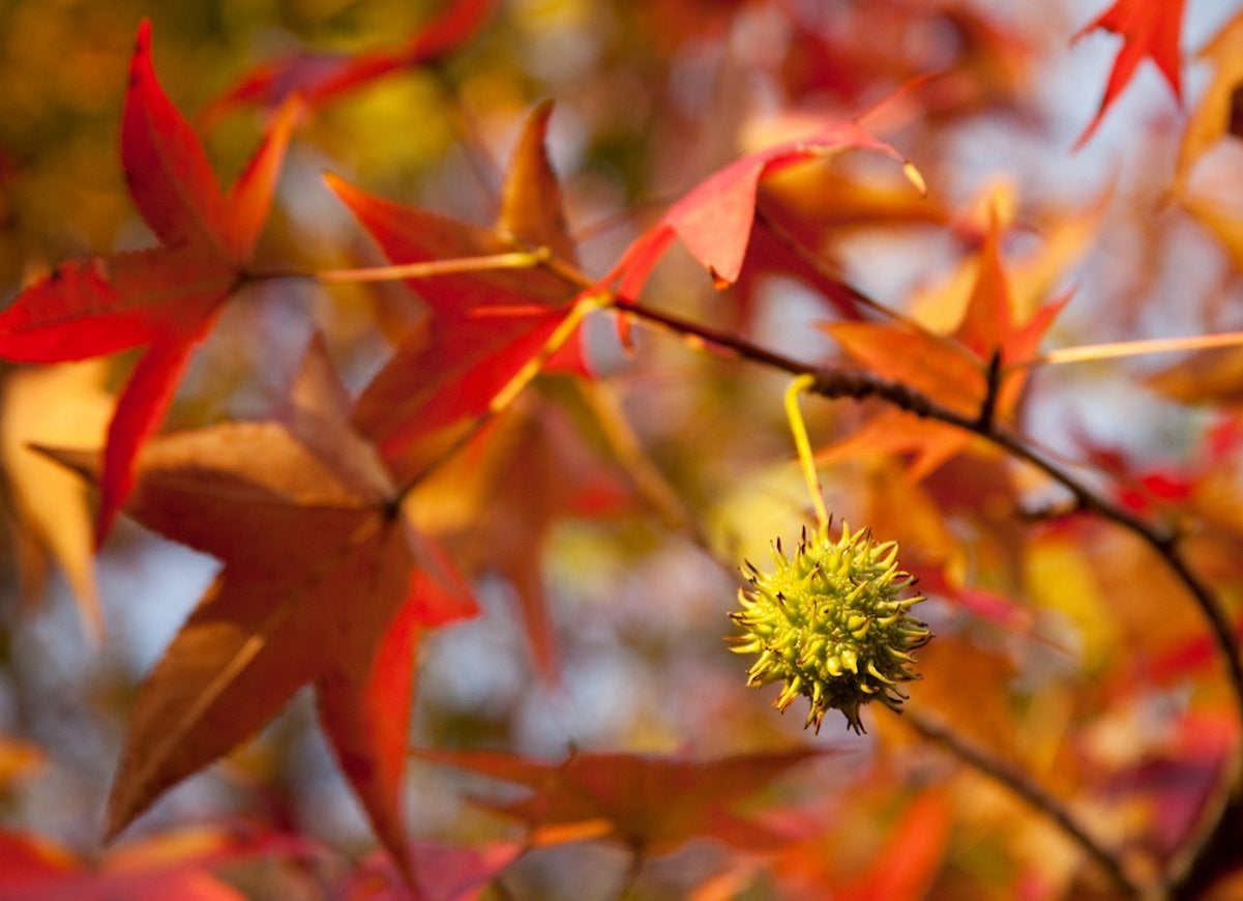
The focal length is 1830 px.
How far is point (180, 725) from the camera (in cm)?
30.5
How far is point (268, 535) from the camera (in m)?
0.32
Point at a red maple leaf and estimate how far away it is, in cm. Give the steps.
Pixel: (284, 598)
Opposite edges: (317, 340), (400, 866)
Apparent size = √((400 - 317)² + (866 - 340)²) = 533 px
True size ≈ 9.3 cm
Depth = focal length · true size / apparent size = 1830 · 9.3 / 533 = 31.9 cm
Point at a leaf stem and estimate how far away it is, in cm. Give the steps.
Pixel: (412, 267)
Opposite edges: (247, 280), (549, 255)
Apparent size = √((549 - 247)² + (280 - 255)²) = 303 px
True size ≈ 5.1 cm
Depth = focal length · true size / apparent size = 1830 · 5.1 / 303 = 30.8 cm
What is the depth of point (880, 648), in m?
0.28
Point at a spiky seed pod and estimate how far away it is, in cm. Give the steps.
Pixel: (832, 625)
Opposite edges: (777, 541), (894, 709)
Apparent size = √((894 - 777)² + (709 - 541)²) = 205 px
True size ≈ 3.2 cm
Depth = focal length · true size / apparent size = 1830 · 3.2 / 205 = 28.6 cm
